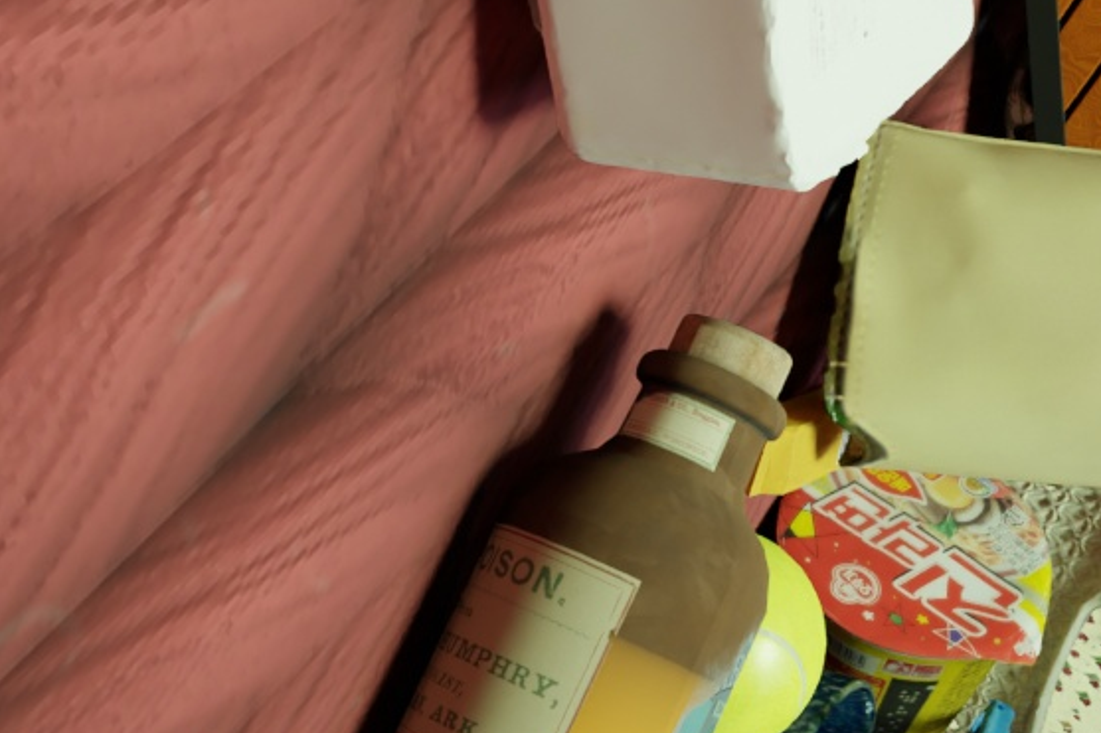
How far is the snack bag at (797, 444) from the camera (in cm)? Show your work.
Edges: (818, 393), (769, 496)
Physical size: about 3.9 cm
Size in the image = sqrt((818 - 769)^2 + (496 - 393)^2) = 114 px
Focal length: about 1810 px
Distance from the camera = focal length * physical size / size in the image = 1810 * 3.9 / 114 = 61.9 cm
